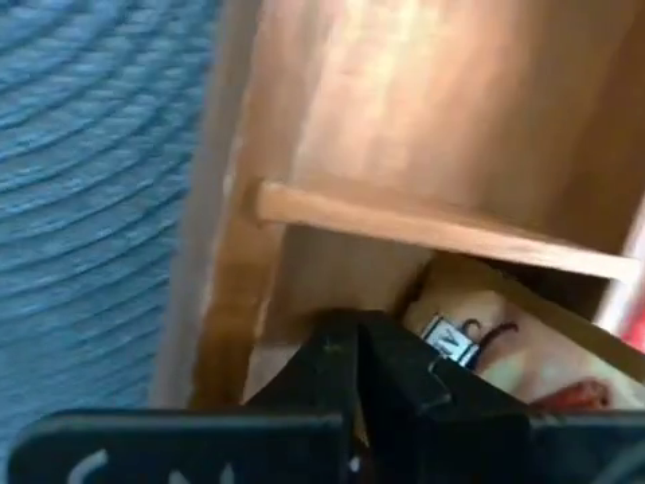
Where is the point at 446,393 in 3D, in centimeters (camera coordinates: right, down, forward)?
(1.8, 2.2, 6.3)

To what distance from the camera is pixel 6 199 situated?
0.270 ft

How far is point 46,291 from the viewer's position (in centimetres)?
9.0

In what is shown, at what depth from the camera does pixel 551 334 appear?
95 millimetres

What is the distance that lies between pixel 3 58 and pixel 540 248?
0.11 meters

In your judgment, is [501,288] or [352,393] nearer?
[352,393]

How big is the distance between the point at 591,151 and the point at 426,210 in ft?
0.23

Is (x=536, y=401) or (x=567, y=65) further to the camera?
(x=567, y=65)

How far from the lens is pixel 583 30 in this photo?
0.12m

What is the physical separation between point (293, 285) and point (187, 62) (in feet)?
0.17

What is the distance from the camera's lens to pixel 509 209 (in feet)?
0.40

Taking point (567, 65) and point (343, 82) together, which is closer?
point (343, 82)

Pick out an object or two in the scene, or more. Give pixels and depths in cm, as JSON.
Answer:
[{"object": "pale sachet", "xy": [491, 342], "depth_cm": 10.0}]

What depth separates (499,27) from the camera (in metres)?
0.10

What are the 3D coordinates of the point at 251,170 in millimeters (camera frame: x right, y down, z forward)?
(-10, -11, 64)

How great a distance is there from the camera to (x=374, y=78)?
9.2cm

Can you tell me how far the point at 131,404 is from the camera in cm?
10.4
